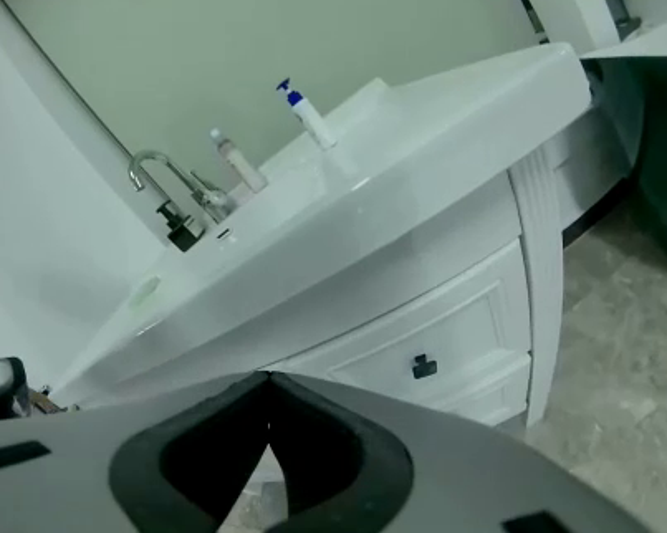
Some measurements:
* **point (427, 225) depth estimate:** 20.8 centimeters
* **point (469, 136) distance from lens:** 13.8 centimeters
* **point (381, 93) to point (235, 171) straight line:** 37.8 centimeters
